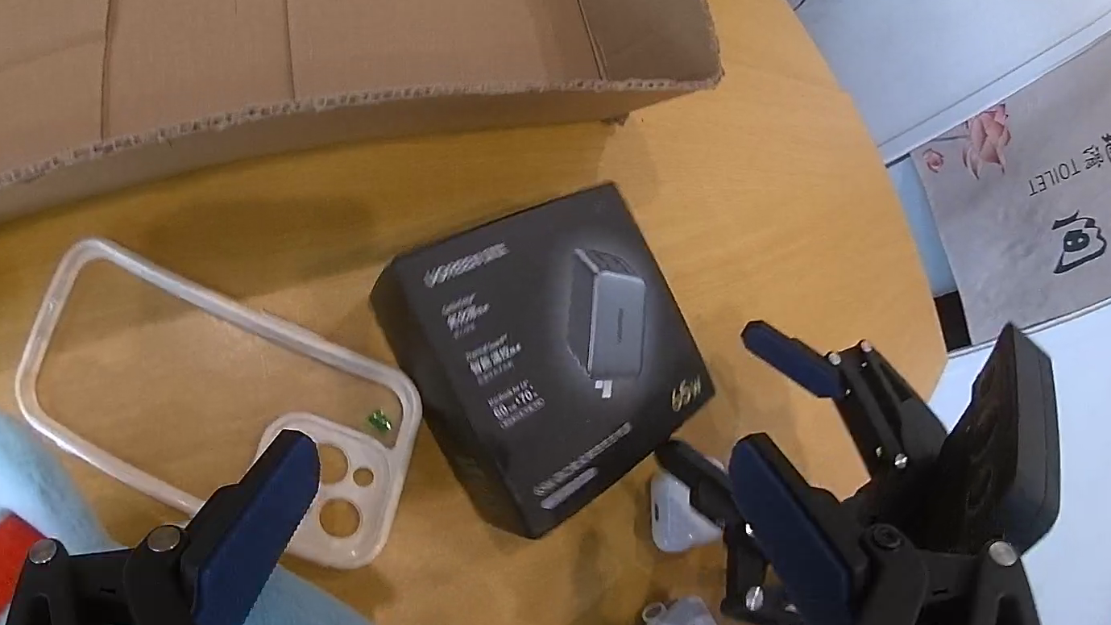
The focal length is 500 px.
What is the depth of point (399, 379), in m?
0.171
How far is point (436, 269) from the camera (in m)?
0.157
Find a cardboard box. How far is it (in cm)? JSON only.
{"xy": [538, 330], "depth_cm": 16.8}
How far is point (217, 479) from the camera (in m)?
0.137
